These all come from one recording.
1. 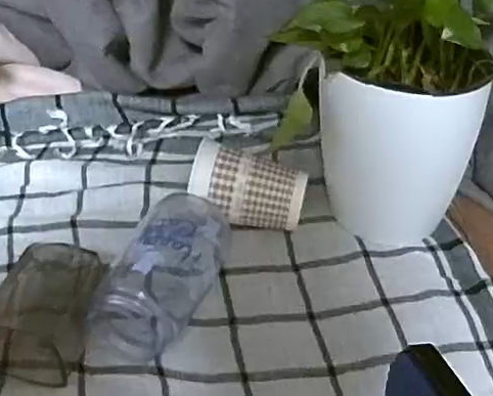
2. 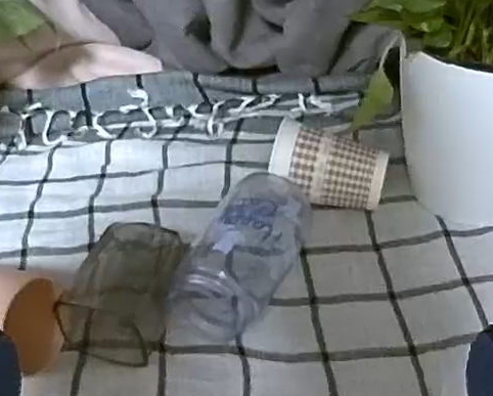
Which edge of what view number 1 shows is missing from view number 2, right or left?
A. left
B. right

B.

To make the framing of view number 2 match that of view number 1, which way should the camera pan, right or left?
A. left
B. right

B.

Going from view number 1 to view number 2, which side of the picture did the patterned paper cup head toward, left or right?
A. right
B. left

A.

